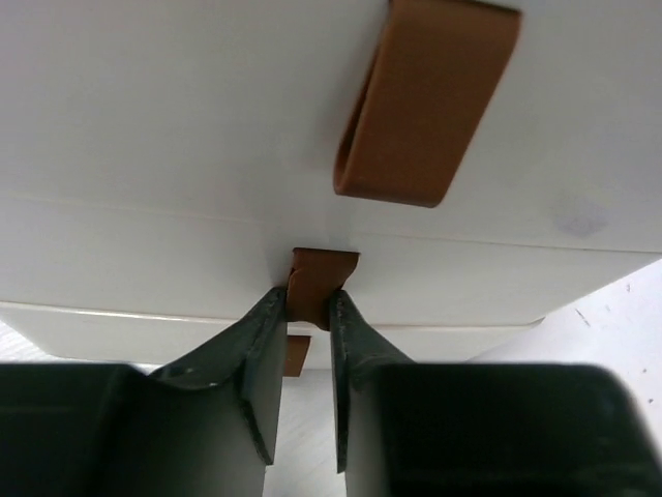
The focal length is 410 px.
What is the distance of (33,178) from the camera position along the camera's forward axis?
9.4cm

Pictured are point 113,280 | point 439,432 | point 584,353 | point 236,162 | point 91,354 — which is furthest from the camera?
point 584,353

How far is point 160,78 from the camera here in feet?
0.243

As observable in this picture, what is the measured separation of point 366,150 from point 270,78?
0.023m

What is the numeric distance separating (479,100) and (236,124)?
1.86 inches

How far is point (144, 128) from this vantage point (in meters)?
0.084

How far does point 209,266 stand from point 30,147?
0.194 ft

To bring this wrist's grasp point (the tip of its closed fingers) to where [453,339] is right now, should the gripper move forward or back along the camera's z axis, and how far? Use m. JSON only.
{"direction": "forward", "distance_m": 0.054}

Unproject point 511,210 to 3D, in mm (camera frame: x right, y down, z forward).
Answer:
(52, -12, 112)

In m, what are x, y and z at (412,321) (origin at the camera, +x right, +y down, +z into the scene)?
(0.039, 0.031, 0.180)

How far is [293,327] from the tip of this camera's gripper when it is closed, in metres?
0.026

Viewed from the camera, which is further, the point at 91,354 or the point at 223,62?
the point at 91,354

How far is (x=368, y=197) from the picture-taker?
89 millimetres

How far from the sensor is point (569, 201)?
109 millimetres

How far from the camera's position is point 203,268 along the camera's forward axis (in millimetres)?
133

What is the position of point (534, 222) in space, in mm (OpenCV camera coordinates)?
(61, -9, 117)

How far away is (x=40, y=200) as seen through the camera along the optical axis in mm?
101

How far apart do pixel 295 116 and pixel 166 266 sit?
7.4 centimetres

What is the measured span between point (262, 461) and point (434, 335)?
12.8 centimetres

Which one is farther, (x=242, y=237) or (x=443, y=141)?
(x=242, y=237)

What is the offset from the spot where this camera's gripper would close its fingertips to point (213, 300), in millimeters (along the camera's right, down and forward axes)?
(-37, 2, 6)

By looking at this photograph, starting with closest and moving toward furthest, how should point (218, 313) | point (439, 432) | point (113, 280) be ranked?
point (439, 432) < point (113, 280) < point (218, 313)

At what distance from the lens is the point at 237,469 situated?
7.2 centimetres

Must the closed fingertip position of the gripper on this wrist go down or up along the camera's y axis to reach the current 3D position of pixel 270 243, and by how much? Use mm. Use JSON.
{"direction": "up", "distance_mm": 19}

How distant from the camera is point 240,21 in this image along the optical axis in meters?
0.066

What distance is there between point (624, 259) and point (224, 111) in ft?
0.466

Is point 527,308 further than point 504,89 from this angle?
Yes
